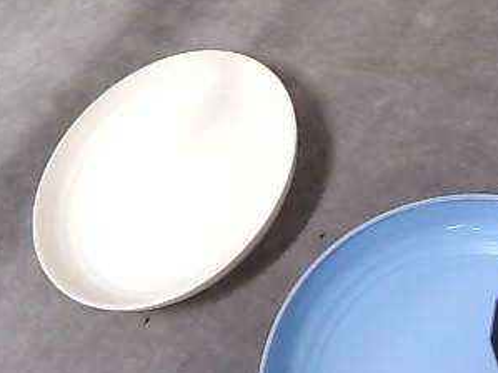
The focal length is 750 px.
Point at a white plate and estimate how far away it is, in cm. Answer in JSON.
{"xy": [165, 175], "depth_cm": 52.2}
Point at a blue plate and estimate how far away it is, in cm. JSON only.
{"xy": [472, 360], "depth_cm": 36.0}
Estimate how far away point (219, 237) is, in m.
0.463
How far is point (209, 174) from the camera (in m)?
0.500
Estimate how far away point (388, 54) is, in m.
0.497
